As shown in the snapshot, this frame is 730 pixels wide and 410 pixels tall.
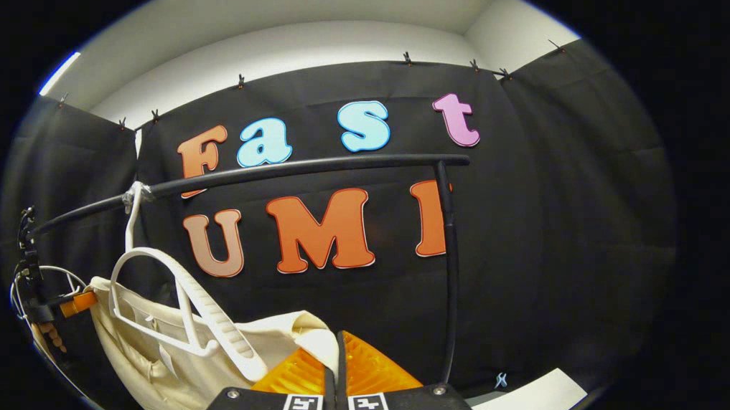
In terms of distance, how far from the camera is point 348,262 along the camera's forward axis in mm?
838

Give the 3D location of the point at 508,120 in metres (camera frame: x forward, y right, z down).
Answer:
(0.943, 0.756, -0.512)

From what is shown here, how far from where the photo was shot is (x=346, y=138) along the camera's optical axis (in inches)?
35.22

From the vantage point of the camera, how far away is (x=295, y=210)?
84.2 cm

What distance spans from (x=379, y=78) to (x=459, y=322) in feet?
4.367

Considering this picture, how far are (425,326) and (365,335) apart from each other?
0.270 m

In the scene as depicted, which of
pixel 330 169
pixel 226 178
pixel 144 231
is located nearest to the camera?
pixel 226 178

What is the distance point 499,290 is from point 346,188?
89.5 cm

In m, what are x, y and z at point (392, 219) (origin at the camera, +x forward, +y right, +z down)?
(0.871, 0.105, 0.062)

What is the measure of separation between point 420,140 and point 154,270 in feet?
4.749

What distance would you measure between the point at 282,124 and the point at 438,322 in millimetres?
1218

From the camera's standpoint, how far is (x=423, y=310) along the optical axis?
858 mm

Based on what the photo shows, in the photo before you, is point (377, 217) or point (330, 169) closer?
point (330, 169)

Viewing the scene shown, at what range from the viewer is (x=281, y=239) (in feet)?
2.720

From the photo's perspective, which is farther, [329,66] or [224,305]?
[329,66]

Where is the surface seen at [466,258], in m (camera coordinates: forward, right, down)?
(0.884, 0.441, 0.242)

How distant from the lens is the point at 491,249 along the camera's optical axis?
0.894m

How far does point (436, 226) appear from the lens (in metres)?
0.883

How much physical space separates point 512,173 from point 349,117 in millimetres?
793

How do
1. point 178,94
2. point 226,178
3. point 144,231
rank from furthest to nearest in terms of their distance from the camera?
point 178,94, point 144,231, point 226,178

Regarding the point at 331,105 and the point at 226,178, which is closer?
the point at 226,178

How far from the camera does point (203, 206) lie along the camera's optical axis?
83.3cm

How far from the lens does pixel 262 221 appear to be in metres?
0.836
